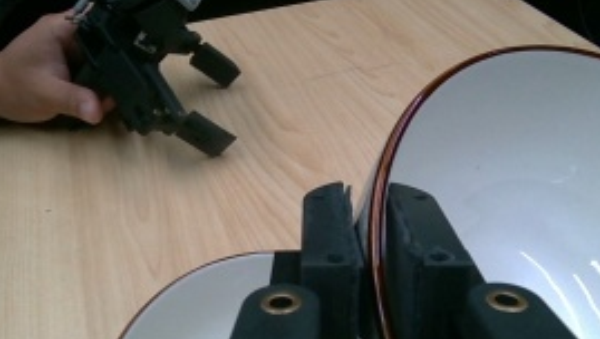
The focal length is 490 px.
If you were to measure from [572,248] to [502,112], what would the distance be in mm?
61

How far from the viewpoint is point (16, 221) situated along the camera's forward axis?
1.091 ft

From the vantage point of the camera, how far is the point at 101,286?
29.4 centimetres

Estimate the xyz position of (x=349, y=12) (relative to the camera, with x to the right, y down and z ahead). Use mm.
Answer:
(57, -179, 557)

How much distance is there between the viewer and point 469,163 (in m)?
0.168

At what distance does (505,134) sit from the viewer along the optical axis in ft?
0.555

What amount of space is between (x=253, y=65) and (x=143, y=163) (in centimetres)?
15.7

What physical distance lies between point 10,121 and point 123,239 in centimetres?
17.7

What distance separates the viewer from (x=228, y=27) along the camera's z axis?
1.744 feet

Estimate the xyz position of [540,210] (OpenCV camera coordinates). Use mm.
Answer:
(91, 16, 178)

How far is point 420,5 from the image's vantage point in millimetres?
569

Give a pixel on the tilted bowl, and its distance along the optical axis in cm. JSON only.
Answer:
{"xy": [592, 224], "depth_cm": 17.6}

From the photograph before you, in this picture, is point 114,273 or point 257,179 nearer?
point 114,273

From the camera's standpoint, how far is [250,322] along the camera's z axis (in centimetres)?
6.6

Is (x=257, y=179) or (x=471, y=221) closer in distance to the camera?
(x=471, y=221)

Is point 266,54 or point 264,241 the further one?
point 266,54

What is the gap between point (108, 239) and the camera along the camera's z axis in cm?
32.1

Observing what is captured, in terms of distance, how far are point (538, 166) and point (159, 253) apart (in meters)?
0.231
